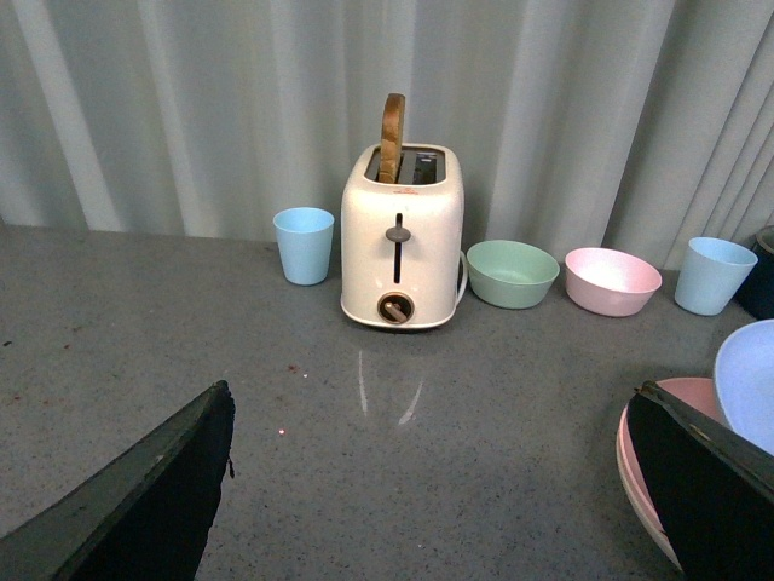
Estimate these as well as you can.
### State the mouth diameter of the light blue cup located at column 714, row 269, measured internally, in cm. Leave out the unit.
8

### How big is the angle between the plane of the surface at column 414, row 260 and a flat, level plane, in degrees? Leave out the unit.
90

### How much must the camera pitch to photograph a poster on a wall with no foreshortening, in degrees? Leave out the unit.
30

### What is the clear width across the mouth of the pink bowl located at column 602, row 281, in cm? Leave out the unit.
12

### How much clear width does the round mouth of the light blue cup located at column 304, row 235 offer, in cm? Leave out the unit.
8

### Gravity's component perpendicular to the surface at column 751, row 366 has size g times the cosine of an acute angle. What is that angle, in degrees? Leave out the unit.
50

